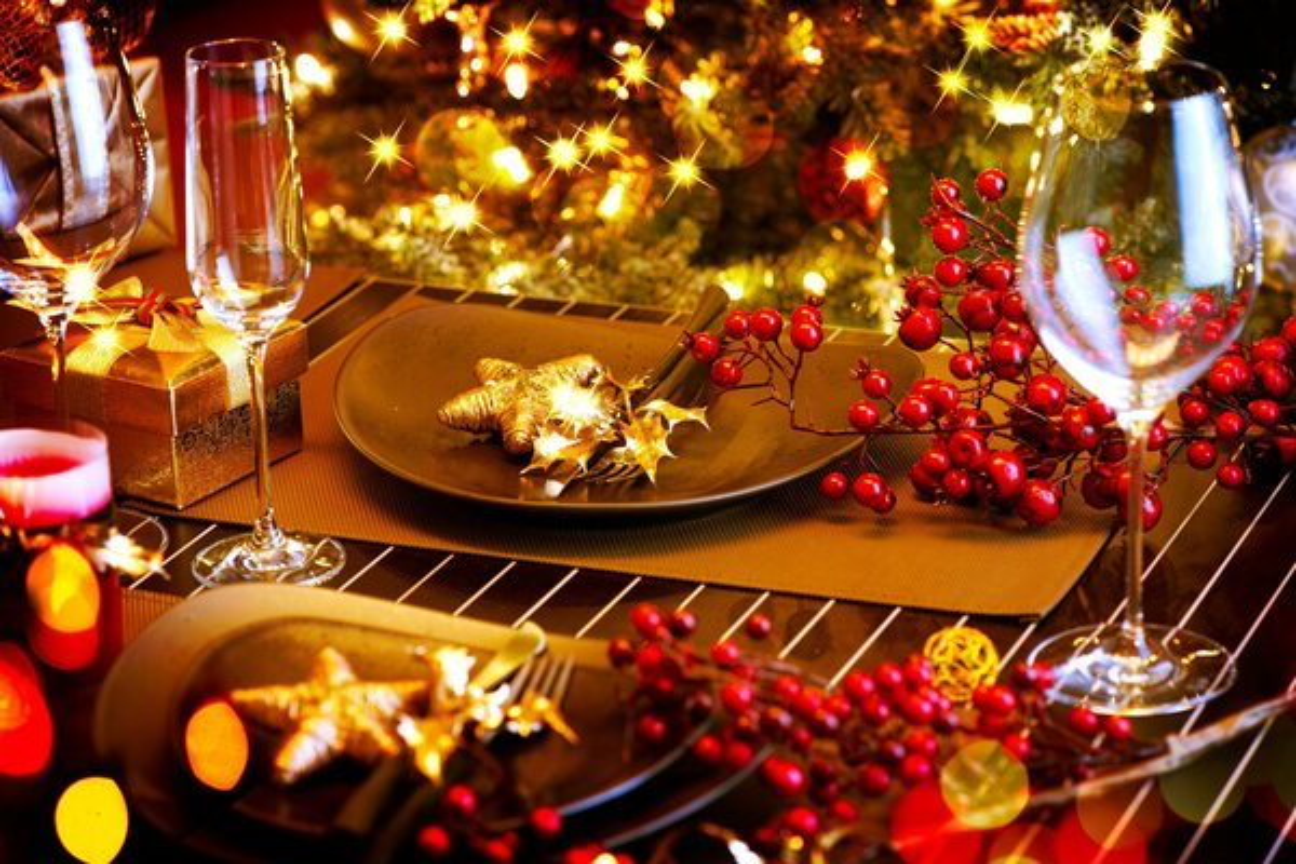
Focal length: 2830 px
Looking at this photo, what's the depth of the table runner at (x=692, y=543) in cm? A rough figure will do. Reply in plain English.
Judging by eye, the table runner at (x=692, y=543) is 122cm from the camera.
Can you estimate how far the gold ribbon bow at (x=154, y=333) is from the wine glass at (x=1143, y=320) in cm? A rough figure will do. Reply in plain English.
The distance from the wine glass at (x=1143, y=320) to the gold ribbon bow at (x=154, y=333) is 45cm.
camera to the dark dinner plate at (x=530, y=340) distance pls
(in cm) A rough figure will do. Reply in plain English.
From where the picture was taken, the dark dinner plate at (x=530, y=340) is about 140cm away.
